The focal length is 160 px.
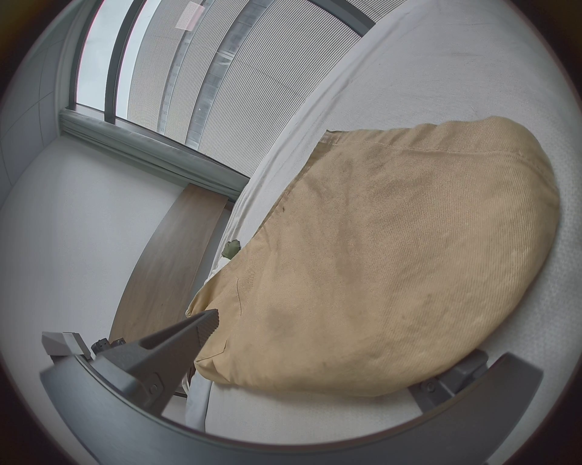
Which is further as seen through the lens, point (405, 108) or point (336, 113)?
point (336, 113)

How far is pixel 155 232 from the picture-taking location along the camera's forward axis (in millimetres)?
872

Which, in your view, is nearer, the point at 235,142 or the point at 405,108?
the point at 405,108

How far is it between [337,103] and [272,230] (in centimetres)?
26.9

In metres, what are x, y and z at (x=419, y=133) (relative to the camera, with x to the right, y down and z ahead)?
(0.085, -0.065, 0.073)

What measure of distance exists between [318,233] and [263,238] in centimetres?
13.8

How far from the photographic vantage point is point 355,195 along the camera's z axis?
0.106 m

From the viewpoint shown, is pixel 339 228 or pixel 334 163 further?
pixel 334 163

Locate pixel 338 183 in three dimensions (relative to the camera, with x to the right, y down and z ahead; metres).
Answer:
(0.043, -0.045, 0.135)

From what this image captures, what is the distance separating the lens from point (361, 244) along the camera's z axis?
9.0 centimetres

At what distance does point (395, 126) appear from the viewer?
102 mm

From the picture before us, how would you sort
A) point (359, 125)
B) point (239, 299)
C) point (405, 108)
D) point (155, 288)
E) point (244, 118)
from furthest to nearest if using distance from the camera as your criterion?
point (244, 118), point (155, 288), point (239, 299), point (359, 125), point (405, 108)

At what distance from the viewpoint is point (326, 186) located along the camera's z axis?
15.4cm

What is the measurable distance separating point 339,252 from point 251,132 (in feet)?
3.975

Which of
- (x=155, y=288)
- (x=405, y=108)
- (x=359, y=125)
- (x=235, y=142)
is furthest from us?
(x=235, y=142)

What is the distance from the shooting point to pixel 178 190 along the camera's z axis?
1.193 metres

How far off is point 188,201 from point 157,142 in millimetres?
559

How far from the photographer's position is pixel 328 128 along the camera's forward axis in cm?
22.8

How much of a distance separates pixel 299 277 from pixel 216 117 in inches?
51.50

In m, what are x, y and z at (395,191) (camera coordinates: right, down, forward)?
(0.060, -0.024, 0.078)

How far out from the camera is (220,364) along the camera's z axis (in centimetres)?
15.1

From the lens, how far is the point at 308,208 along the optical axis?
16.6 cm

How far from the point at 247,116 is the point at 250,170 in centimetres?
42.9
